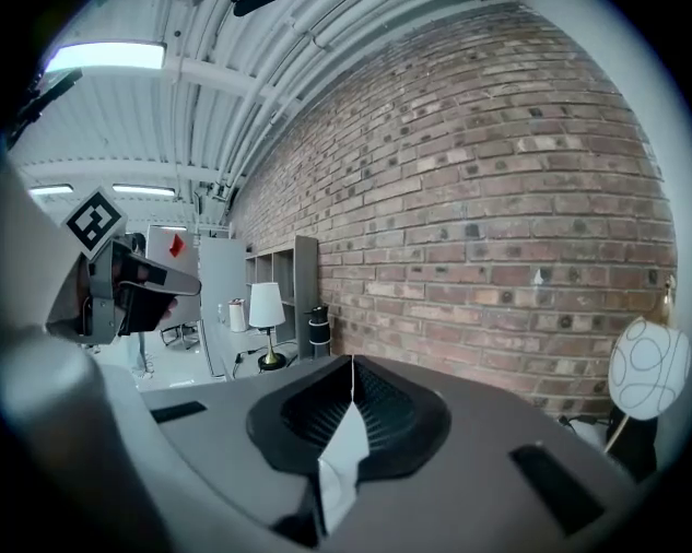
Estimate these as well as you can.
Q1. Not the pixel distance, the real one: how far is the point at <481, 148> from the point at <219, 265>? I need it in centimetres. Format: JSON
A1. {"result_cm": 200.7}

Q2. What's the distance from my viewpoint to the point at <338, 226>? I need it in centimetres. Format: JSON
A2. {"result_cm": 73.7}

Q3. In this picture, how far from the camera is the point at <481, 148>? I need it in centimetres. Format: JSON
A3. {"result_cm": 31.8}

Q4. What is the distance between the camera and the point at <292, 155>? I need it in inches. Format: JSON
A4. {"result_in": 42.2}

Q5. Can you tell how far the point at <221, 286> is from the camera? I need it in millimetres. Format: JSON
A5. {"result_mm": 1445}

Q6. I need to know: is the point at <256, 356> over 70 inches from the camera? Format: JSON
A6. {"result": false}

